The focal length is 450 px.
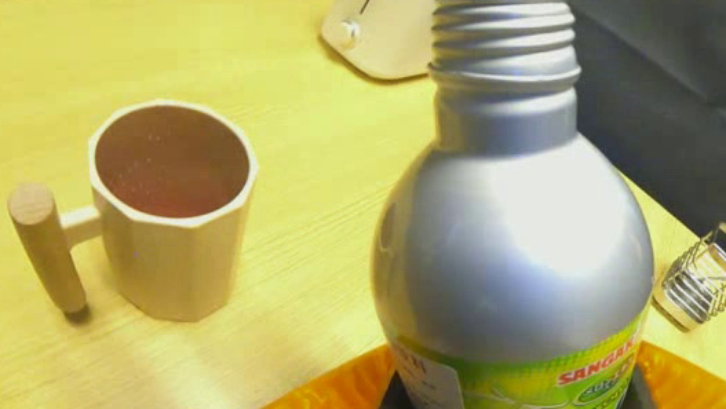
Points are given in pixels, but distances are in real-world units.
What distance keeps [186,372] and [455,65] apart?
0.235m

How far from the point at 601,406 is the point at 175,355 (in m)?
0.221

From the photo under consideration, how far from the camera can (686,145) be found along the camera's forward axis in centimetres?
55.9

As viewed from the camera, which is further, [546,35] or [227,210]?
[227,210]

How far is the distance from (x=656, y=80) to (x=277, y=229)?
0.607 m

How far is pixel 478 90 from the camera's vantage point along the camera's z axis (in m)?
0.074

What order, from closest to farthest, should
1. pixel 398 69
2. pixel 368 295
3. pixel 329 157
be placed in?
pixel 368 295 → pixel 329 157 → pixel 398 69

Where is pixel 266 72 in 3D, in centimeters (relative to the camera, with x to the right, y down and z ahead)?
(-11.8, -16.4, 49.0)

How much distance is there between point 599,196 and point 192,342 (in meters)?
0.240

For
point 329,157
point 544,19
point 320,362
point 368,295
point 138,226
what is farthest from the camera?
point 329,157

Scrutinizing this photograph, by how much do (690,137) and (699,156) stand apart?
39mm

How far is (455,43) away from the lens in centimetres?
7.4

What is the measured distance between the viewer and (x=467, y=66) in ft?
0.241

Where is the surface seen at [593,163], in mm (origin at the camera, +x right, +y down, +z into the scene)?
(44, -9, 79)

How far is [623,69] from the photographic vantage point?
1.956ft

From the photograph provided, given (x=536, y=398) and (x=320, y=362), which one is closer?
(x=536, y=398)

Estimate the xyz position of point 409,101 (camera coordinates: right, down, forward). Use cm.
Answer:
(5.4, -14.6, 54.6)

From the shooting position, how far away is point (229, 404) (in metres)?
0.219

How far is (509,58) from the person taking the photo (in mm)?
70

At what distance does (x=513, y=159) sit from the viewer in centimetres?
7.7

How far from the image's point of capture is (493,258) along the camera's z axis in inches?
2.94

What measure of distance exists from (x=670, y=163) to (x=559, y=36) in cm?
68.4

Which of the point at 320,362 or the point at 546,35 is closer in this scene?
the point at 546,35
